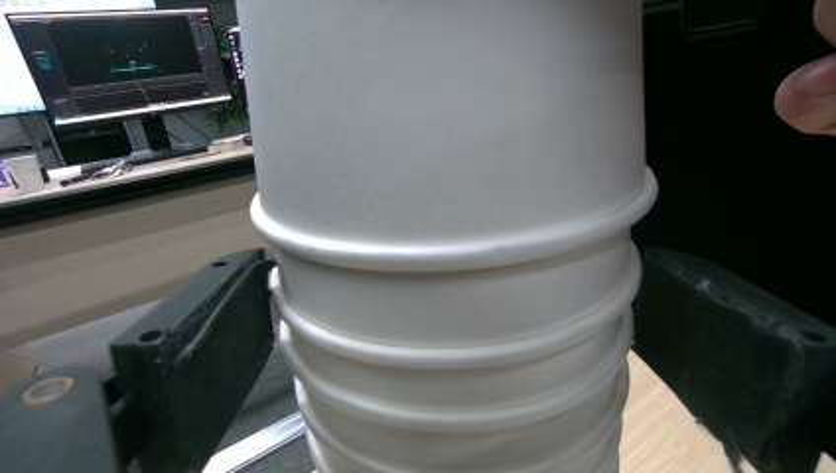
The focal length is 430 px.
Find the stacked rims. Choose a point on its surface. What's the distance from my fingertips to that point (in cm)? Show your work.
Where the fingertips would meet: at (454, 265), depth: about 11.4 cm
Stacked rims: at (454, 326), depth: about 6.0 cm
Forward = object depth - fingertip depth = 6.0 - 11.4 = -5.4 cm
Right of the fingertips: about -0.5 cm
Down from the fingertips: about 0.5 cm
Distance = sqrt(forward^2 + right^2 + down^2) = sqrt((-5.4)^2 + (-0.5)^2 + 0.5^2) = 5.4 cm
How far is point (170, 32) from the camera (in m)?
1.503
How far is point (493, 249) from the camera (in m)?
0.056
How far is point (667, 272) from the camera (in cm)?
8.3
